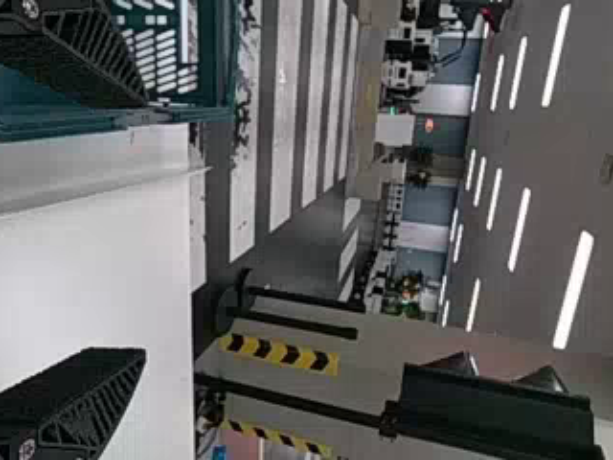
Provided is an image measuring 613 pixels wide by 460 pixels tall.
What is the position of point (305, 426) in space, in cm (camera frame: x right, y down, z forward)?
(-0.7, 128.1, 270.3)

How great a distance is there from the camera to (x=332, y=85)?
15.830ft

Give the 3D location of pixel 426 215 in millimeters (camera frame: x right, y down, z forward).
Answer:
(4350, -526, 15160)

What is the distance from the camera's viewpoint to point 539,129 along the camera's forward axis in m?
5.835

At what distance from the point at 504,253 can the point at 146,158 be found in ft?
23.664

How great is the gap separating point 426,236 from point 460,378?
14022mm

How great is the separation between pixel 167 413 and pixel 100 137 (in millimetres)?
488

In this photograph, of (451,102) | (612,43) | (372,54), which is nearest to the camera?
(612,43)

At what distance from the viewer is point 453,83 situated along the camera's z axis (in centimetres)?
1387.4

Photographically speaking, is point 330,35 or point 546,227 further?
point 546,227

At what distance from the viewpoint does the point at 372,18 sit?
5.988 metres

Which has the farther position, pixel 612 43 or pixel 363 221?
pixel 363 221

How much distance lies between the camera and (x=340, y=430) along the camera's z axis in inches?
103.85

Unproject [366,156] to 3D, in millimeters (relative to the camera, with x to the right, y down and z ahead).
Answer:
(1039, -1276, 7184)

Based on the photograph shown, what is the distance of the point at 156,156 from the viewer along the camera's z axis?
594 millimetres

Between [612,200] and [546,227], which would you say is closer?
[612,200]

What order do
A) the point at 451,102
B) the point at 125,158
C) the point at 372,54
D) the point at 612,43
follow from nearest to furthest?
the point at 125,158 → the point at 612,43 → the point at 372,54 → the point at 451,102

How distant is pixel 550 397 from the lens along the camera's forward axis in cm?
162.6

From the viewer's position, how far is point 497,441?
1.640 meters

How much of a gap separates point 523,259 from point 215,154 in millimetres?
4878

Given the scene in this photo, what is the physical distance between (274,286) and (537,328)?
3.150 metres

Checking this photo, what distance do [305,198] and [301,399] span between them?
9.097 feet

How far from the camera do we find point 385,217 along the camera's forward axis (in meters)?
14.865
